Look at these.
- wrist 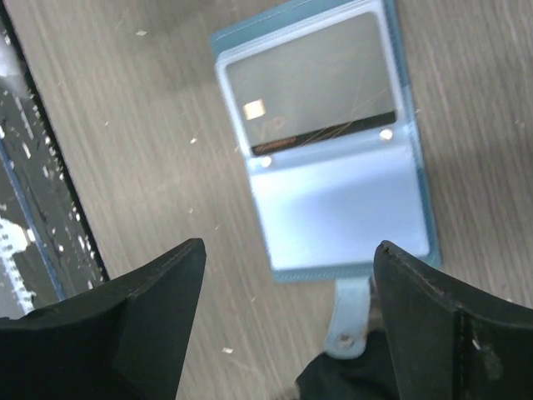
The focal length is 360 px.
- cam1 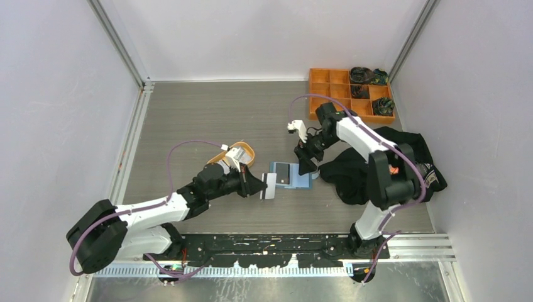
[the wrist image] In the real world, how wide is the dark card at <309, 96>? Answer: Approximately 5.2 cm
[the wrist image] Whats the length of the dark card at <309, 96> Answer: Approximately 8.4 cm
